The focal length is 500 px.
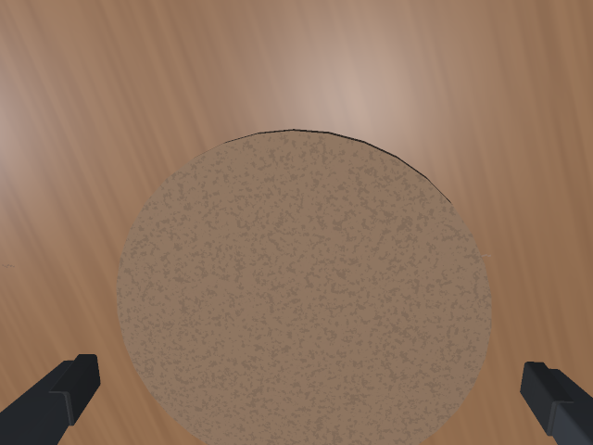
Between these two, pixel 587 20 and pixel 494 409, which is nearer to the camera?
pixel 587 20

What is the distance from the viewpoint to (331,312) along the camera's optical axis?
0.454 ft

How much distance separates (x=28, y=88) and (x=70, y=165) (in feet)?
0.074

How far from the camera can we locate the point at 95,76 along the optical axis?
131 mm

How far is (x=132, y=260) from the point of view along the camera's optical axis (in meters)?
0.141

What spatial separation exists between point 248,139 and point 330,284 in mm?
44

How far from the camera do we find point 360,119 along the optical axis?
0.415ft

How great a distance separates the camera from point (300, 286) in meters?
0.137

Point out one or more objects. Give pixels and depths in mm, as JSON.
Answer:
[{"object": "coaster", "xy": [303, 295], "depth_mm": 138}]

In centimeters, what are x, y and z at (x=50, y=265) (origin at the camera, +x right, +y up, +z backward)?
(-7.3, -1.3, -14.9)

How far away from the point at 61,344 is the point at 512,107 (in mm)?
146

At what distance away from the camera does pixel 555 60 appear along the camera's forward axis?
4.63 inches

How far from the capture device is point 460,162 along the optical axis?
0.127 metres

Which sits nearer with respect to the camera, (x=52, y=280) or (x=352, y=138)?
(x=352, y=138)

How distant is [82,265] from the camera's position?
0.148 m

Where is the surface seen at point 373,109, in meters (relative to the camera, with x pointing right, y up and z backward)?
(0.019, 0.028, -0.126)

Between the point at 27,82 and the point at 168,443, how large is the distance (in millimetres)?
116
